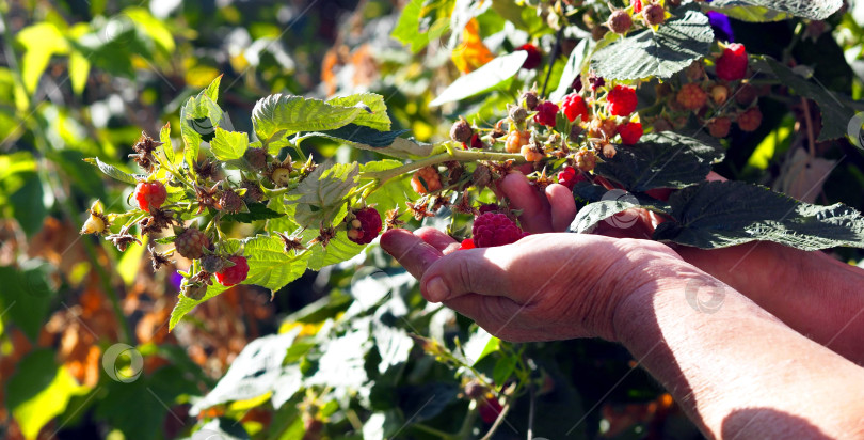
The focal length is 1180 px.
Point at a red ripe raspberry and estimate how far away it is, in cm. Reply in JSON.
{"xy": [494, 231], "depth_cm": 51.8}
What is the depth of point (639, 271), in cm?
48.7
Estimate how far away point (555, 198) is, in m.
0.542
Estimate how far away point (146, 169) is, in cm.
47.0
